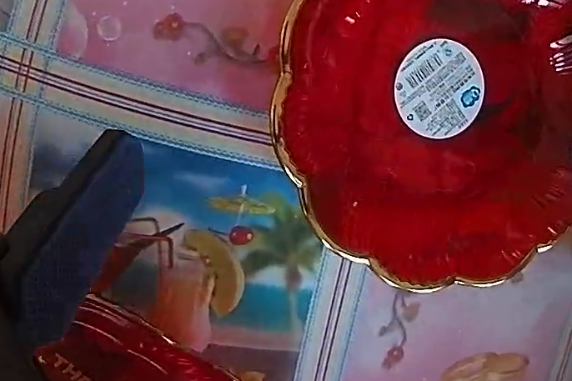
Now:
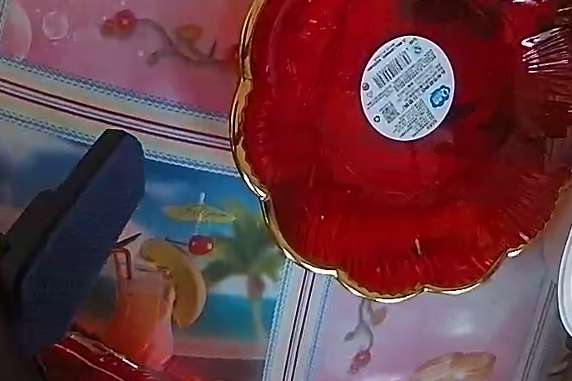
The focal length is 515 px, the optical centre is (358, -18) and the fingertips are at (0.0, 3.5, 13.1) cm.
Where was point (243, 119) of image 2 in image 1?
[283, 115]
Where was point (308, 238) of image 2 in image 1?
[345, 229]
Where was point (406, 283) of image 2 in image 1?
[438, 274]
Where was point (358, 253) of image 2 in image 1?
[392, 244]
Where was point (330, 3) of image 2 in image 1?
[364, 8]
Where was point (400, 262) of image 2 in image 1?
[432, 254]
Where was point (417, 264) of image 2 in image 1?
[448, 257]
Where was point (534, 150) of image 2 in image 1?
[562, 149]
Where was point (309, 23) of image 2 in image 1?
[344, 26]
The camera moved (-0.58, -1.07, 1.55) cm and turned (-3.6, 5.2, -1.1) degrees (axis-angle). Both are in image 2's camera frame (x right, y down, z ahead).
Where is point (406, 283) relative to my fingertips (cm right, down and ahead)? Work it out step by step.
Same point in image 1: (438, 274)
Lens distortion: significant, but it mostly cancels in the depth
With the camera's turn undone = (438, 274) rotated by (3.6, -5.2, 1.1) degrees = (384, 231)
Disparity in y = 231 - 283 = -52 px
Pixels from centre = 231 - (-18) = 249 px
Depth = (focal length * move down - pixels from centre * move ahead) / disparity = (515 * (-1.07) - 249 * 1.55) / (-52) = (-551.05 - 385.95) / (-52) = -937 / (-52) = 18.0 cm
Right of the camera ~ 1.9 cm
Down from the camera ~ 12.0 cm
From the fingertips = (right, down, depth) - fingertips = (1.9, 12.0, 18.0) - (0.0, 3.5, 13.1) = (1.9, 8.5, 4.9) cm
If I closed now, would that point be between the fingertips? no
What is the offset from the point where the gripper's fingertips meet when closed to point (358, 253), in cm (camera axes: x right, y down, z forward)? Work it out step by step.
Same point in image 1: (392, 244)
Lens distortion: significant, but it mostly cancels in the depth
With the camera's turn undone = (392, 244) rotated by (3.6, -5.2, 1.1) degrees = (340, 204)
Disparity in y = 204 - 253 = -49 px
Pixels from centre = 204 - (-18) = 222 px
Depth = (focal length * move down - pixels from centre * move ahead) / disparity = (515 * (-1.07) - 222 * 1.55) / (-49) = (-551.05 - 344.1) / (-49) = -895.15 / (-49) = 18.3 cm
Right of the camera ~ 0.0 cm
Down from the camera ~ 10.7 cm
From the fingertips = (right, down, depth) - fingertips = (0.0, 10.7, 18.3) - (0.0, 3.5, 13.1) = (0.0, 7.2, 5.2) cm
If I closed now, would that point be between the fingertips? no
